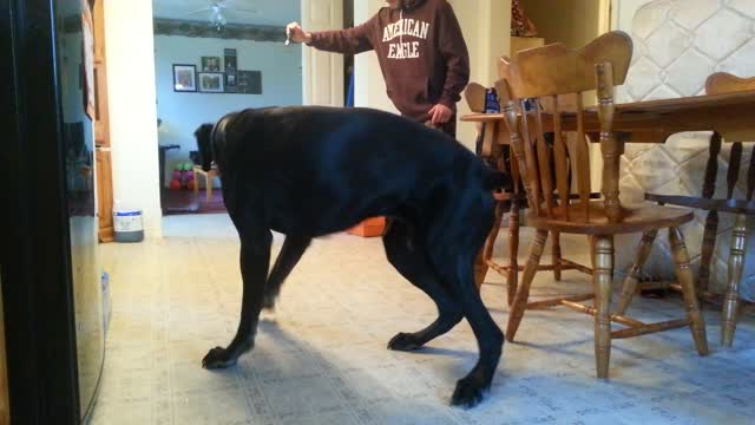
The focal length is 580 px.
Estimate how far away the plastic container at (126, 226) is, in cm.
345.5
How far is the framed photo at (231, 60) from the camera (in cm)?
882.0
